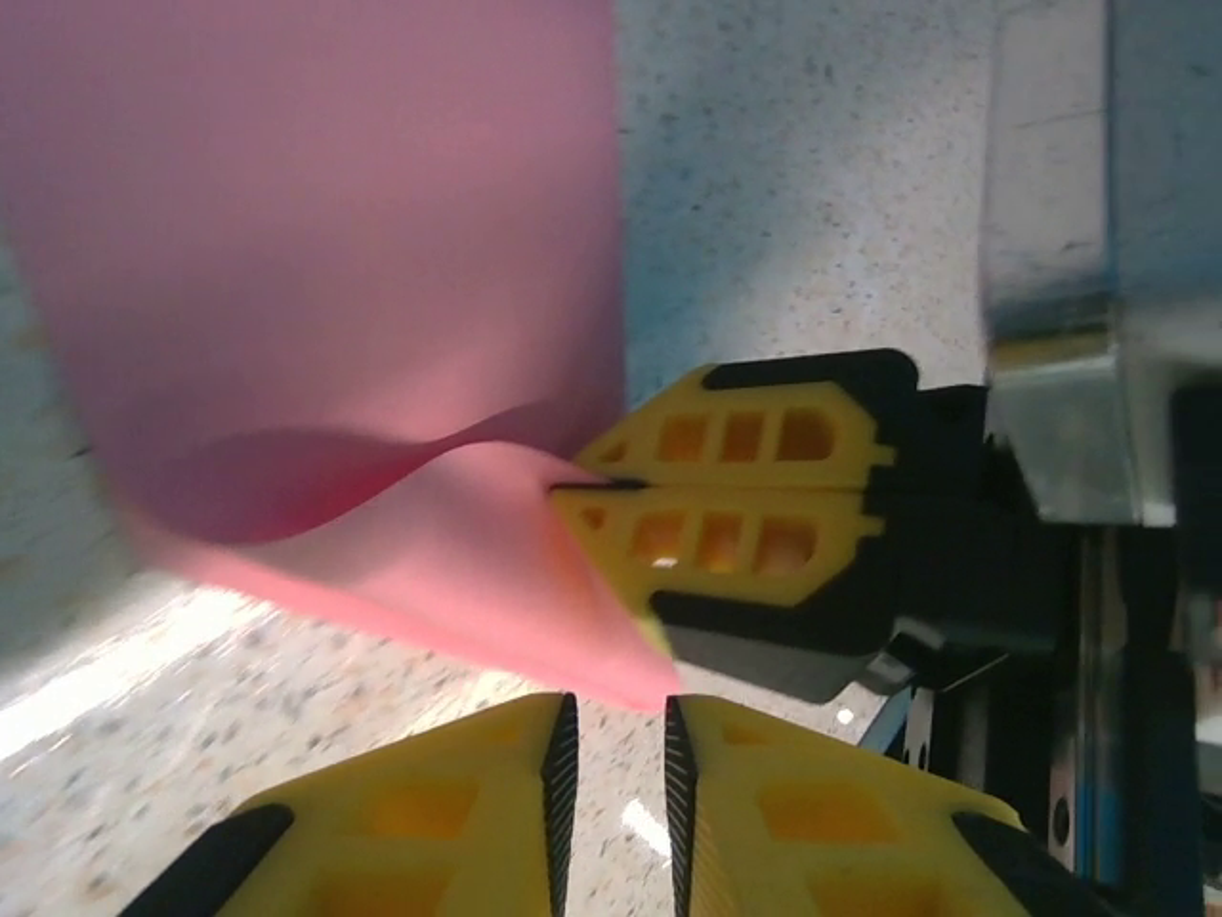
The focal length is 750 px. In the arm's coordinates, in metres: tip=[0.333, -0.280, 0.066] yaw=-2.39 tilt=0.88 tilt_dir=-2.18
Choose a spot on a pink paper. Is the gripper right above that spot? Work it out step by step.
Pink paper: at (316, 230)
Going straight down, the gripper lands at: (392, 602)
Error right in the image ≈ -0.004 m
Error up in the image ≈ 0.060 m
Image right, in the arm's axes = (cos(yaw), sin(yaw)) = (cos(-2.39), sin(-2.39)) = (-0.731, -0.683)
Image up, in the arm's axes = (-sin(yaw), cos(yaw)) = (0.683, -0.731)
Move = error right × image right + error up × image up = -0.004 × (-0.731, -0.683) + 0.060 × (0.683, -0.731) = (0.044, -0.041) m
Goal = tip + move = (0.333, -0.280) + (0.044, -0.041) = (0.377, -0.321) m
Distance to move = √(0.044² + (-0.041)²) = 0.060 m
Lined up (within 0.02 m)? 0.060 ≥ 0.02, so no
